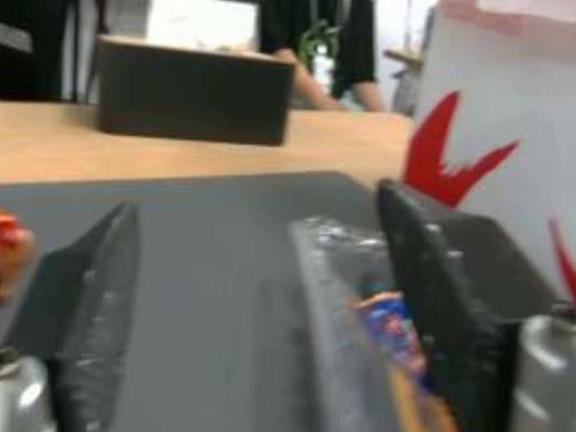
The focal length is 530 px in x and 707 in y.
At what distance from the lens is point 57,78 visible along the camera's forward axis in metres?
2.198

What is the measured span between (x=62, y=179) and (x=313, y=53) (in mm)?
1690

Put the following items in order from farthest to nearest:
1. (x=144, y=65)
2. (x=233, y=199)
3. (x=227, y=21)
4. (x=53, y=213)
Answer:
(x=227, y=21)
(x=144, y=65)
(x=233, y=199)
(x=53, y=213)

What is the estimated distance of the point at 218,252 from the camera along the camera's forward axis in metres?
0.371

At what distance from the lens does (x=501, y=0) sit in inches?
15.91

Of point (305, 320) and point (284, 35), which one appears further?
point (284, 35)

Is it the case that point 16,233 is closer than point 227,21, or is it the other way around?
point 16,233

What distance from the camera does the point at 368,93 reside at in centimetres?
217.0

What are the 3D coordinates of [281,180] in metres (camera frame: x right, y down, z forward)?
(-0.008, -0.026, 0.525)

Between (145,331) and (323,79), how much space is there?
6.139 ft

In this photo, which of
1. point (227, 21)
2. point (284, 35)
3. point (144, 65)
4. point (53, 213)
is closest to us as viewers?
point (53, 213)

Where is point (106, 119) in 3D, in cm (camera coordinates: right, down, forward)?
(-19.7, -7.8, 55.1)

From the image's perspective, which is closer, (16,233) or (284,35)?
(16,233)

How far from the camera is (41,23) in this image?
217.1cm

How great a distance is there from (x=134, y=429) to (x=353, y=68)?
2009 mm

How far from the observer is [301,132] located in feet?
2.307

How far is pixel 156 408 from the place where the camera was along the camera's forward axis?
232 mm

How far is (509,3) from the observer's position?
39.7cm

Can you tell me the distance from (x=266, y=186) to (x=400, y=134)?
34.4cm

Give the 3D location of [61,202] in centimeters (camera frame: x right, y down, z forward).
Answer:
(-17.4, -0.7, 38.6)

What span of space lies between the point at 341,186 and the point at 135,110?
8.95 inches

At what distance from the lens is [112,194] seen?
417mm

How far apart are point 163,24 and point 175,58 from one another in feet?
7.236
